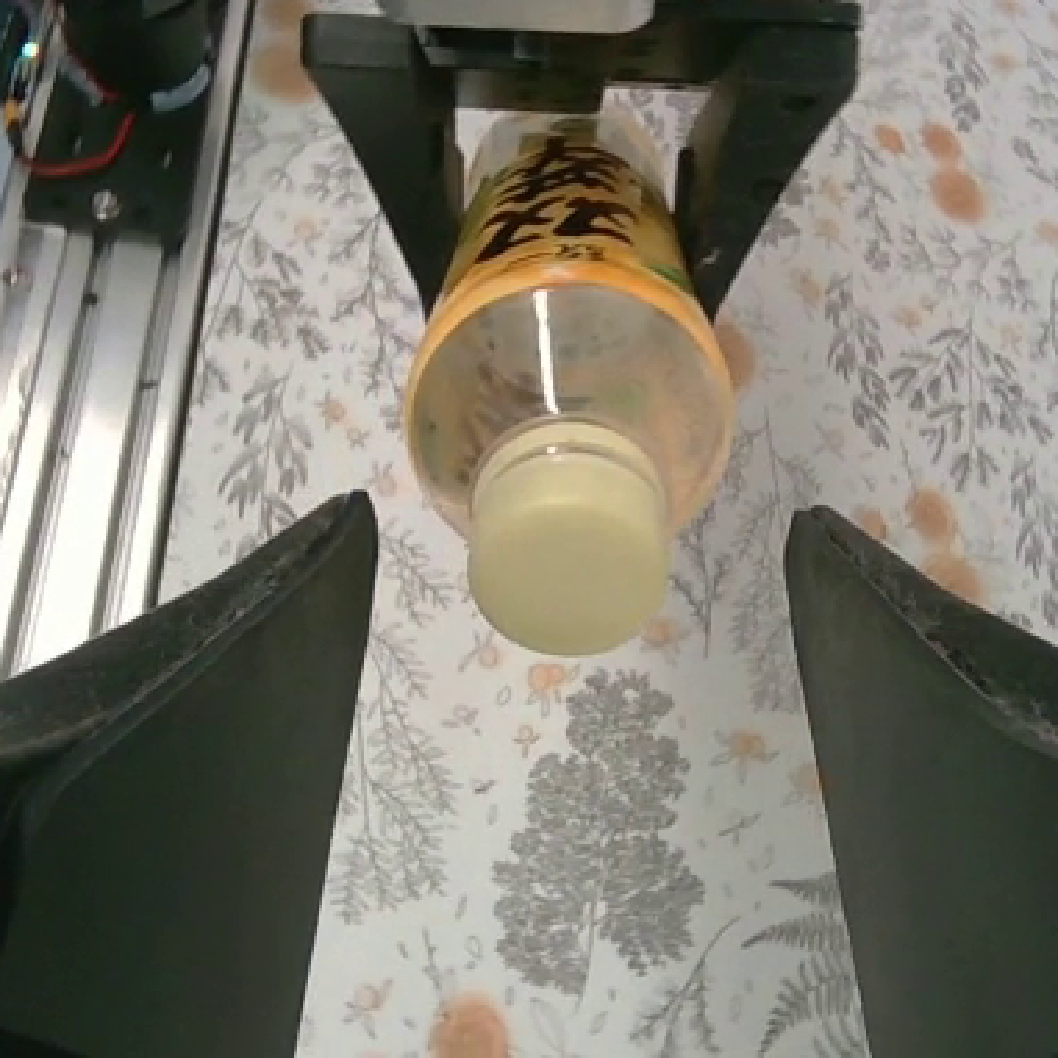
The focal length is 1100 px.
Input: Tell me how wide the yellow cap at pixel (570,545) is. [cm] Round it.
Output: My estimate is 3 centimetres.
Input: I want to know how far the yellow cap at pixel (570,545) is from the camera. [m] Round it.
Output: Roughly 0.16 metres.
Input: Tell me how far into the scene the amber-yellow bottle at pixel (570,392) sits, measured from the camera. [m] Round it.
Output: I'd estimate 0.19 metres.
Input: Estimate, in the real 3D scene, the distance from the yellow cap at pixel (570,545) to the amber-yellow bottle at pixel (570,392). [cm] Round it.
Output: They're about 4 centimetres apart.
